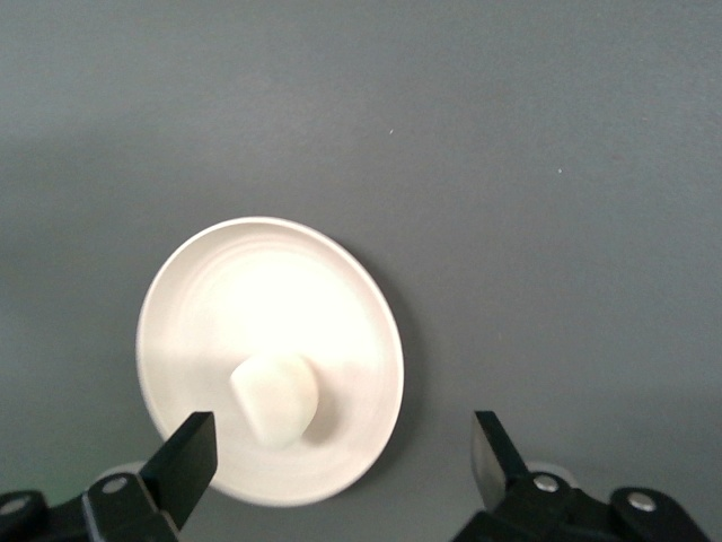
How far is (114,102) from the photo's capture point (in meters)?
0.335

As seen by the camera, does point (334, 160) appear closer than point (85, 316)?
Yes

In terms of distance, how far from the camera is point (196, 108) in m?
0.318

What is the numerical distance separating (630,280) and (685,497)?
13.4cm

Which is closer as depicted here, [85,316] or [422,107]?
[422,107]

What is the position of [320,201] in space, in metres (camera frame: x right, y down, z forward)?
(-0.029, -0.049, 0.300)

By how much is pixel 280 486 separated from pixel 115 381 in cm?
16.4

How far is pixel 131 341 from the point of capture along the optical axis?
0.348 metres

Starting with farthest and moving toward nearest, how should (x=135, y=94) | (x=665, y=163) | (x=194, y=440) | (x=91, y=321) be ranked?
(x=91, y=321), (x=135, y=94), (x=665, y=163), (x=194, y=440)

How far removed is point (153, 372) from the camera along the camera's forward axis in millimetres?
324

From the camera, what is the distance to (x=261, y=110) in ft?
1.001

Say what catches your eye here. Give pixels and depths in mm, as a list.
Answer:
- bun [273, 401]: 288 mm
- plate [339, 282]: 296 mm

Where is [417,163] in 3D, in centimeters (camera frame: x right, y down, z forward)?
(3.5, -7.0, 28.1)

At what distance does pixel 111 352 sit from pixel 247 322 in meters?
0.130

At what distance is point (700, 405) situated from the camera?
252 millimetres

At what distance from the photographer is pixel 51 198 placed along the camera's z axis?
35.7cm

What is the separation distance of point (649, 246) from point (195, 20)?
33.8cm

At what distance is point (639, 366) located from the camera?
259mm
